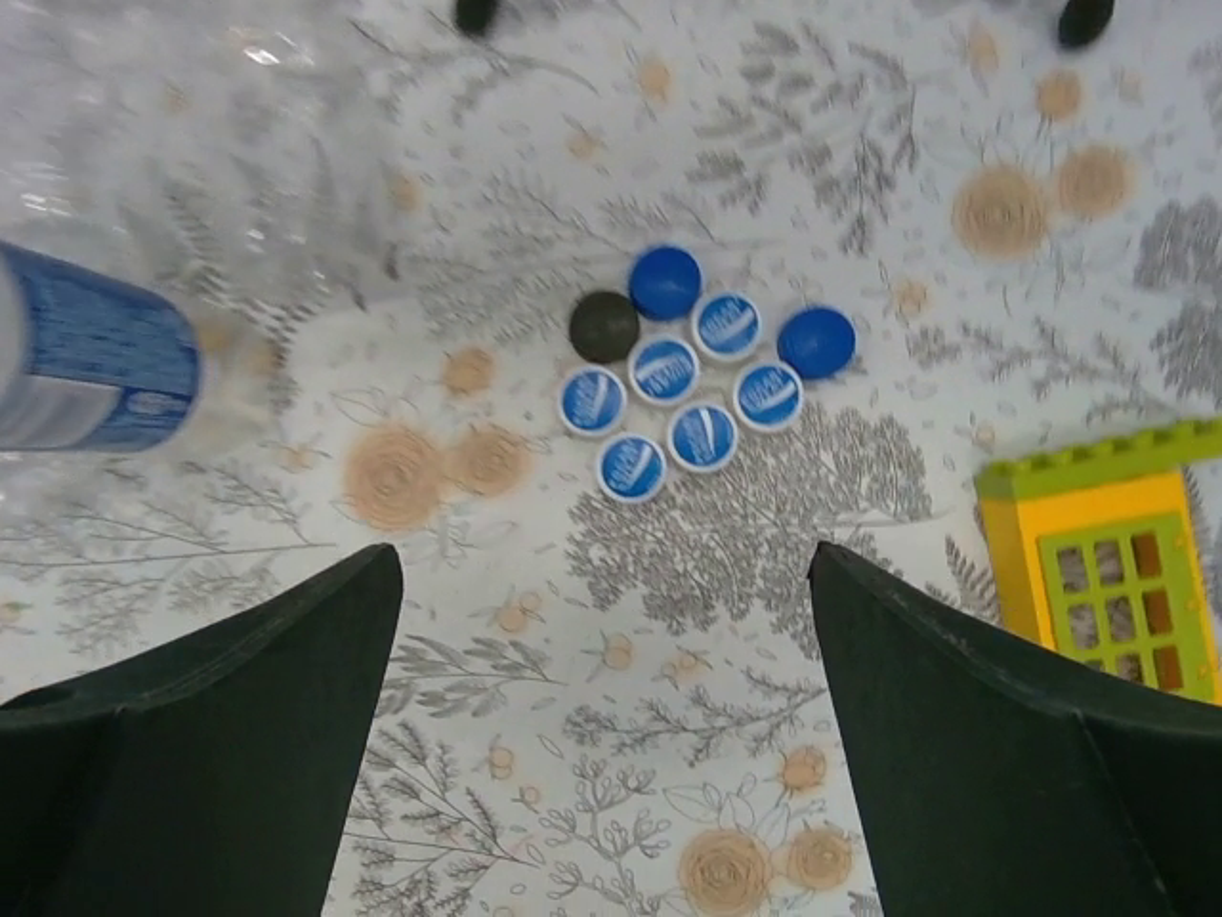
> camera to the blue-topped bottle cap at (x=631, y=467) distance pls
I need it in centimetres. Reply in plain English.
The range from the camera to the blue-topped bottle cap at (x=631, y=467) is 30.2 centimetres.
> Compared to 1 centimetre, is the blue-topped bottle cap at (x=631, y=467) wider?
Yes.
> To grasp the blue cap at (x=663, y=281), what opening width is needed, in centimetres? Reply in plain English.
A grasp on the blue cap at (x=663, y=281) requires a jaw opening of about 2.9 centimetres.
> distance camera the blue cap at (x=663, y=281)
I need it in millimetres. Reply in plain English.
The camera sees the blue cap at (x=663, y=281) at a depth of 304 millimetres.
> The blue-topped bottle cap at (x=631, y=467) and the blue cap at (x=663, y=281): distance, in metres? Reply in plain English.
The 3D distance between the blue-topped bottle cap at (x=631, y=467) and the blue cap at (x=663, y=281) comes to 0.076 metres.
